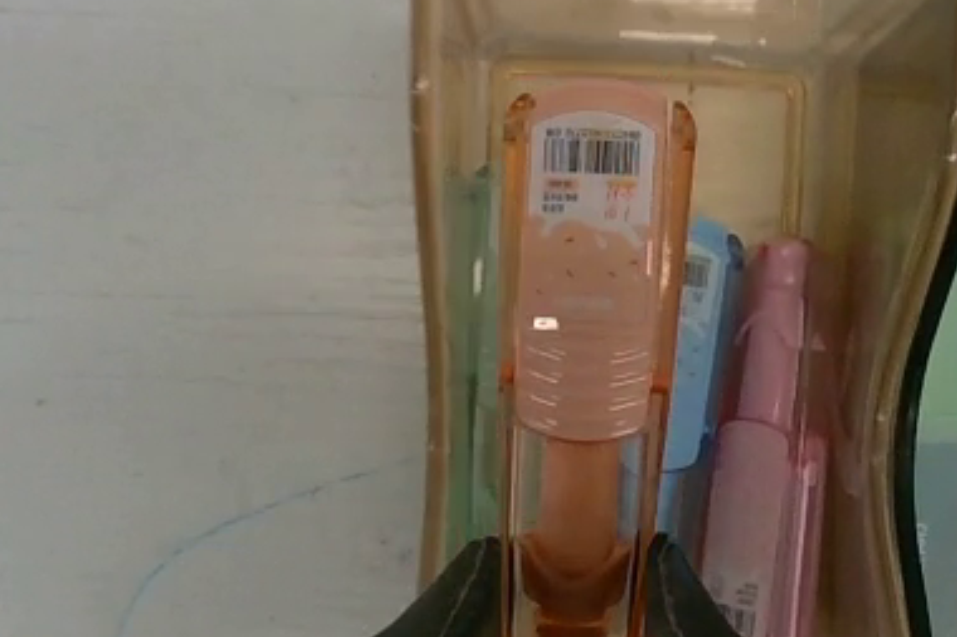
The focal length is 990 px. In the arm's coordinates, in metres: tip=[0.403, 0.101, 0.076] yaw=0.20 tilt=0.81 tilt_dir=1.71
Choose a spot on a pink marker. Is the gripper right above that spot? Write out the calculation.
Pink marker: at (764, 504)
Going straight down, the gripper lands at: (576, 567)
Error right in the picture ≈ 0.037 m
Error up in the picture ≈ 0.005 m
Picture right, in the arm's axes = (cos(yaw), sin(yaw)) = (cos(0.20), sin(0.20)) = (0.980, 0.199)
Picture up, in the arm's axes = (-sin(yaw), cos(yaw)) = (-0.199, 0.980)
Move = error right × picture right + error up × picture up = 0.037 × (0.980, 0.199) + 0.005 × (-0.199, 0.980) = (0.035, 0.012) m
New position = tip + move = (0.403, 0.101) + (0.035, 0.012) = (0.438, 0.113) m
Distance to move = √(0.035² + 0.012²) = 0.037 m
Lined up (within 0.02 m)? 0.037 ≥ 0.02, so no
